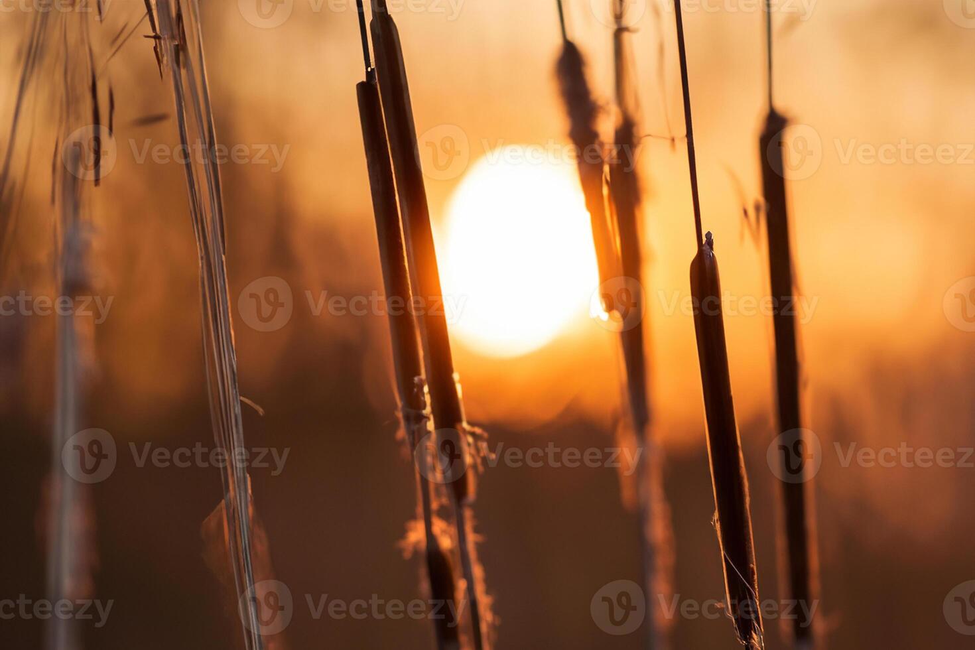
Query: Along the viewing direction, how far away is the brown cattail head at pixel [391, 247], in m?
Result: 0.312 meters or so.
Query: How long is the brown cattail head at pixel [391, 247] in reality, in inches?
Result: Maybe 6.3 inches.
